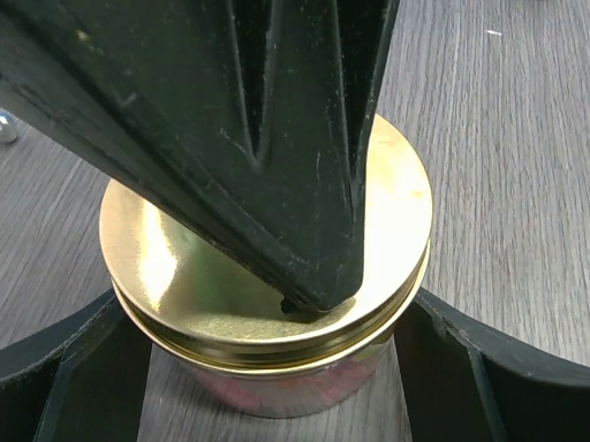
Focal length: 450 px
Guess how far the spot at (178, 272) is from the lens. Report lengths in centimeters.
Roughly 9.9 cm.

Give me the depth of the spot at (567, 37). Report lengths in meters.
Estimated at 0.245 m.

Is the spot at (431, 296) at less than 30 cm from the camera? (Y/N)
Y.

